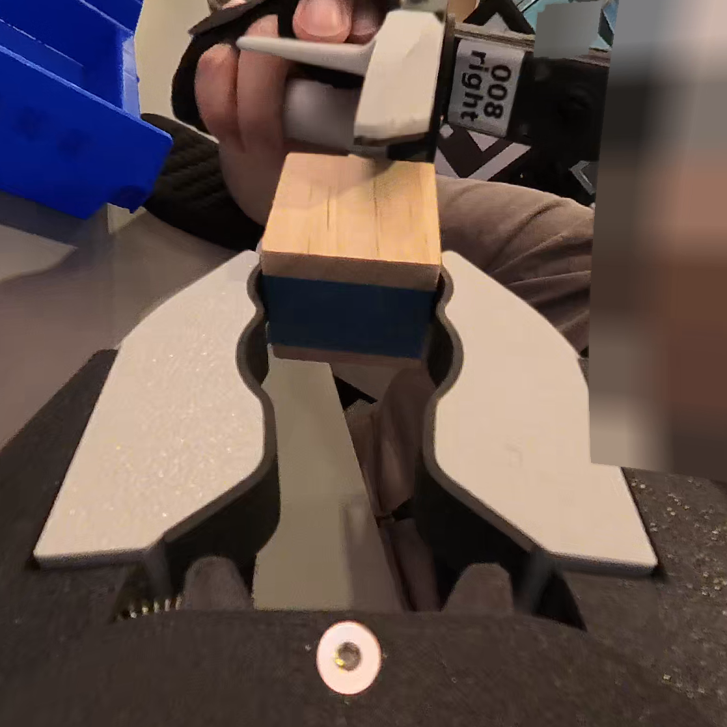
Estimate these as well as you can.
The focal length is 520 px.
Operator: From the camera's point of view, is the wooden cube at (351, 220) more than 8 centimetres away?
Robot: yes
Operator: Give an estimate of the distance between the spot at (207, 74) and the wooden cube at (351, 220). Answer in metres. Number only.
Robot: 0.137
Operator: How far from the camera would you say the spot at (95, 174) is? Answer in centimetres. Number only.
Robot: 31.3
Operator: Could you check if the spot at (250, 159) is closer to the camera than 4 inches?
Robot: no
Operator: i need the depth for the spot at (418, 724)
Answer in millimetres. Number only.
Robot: 50
